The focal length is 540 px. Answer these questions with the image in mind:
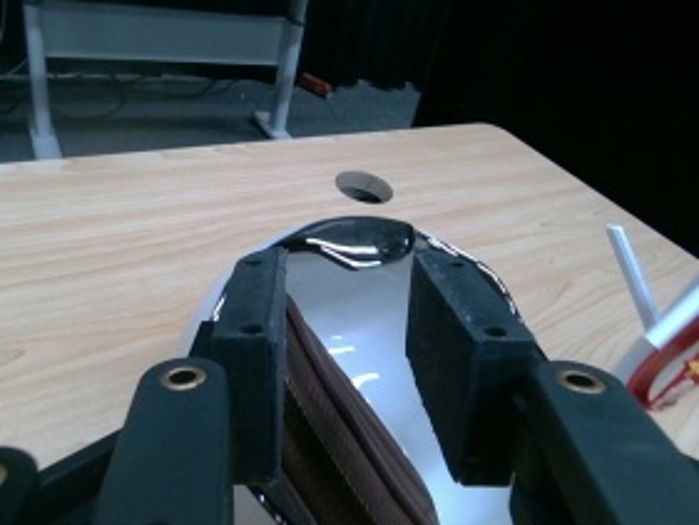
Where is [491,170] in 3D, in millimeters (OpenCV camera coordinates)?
(138, -91, 548)

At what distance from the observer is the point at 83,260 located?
0.304m

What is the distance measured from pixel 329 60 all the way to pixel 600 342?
1996 millimetres

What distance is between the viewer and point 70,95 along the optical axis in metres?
1.697

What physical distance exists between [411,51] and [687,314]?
236.2cm

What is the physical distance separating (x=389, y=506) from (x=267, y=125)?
1828 millimetres

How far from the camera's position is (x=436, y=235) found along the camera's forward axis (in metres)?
0.427

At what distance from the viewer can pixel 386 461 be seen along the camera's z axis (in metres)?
0.119

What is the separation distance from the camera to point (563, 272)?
43.3 cm

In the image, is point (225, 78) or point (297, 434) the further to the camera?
point (225, 78)

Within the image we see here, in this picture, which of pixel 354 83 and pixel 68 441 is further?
pixel 354 83

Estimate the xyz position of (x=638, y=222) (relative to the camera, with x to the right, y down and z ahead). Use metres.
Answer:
(0.272, -0.038, 0.540)

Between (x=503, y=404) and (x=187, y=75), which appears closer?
(x=503, y=404)

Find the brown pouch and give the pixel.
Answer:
(354,461)

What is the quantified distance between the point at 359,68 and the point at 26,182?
6.847 feet

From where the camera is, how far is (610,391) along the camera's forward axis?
2.78 inches

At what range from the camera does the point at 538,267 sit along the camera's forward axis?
0.430 metres

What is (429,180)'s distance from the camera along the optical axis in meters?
0.498
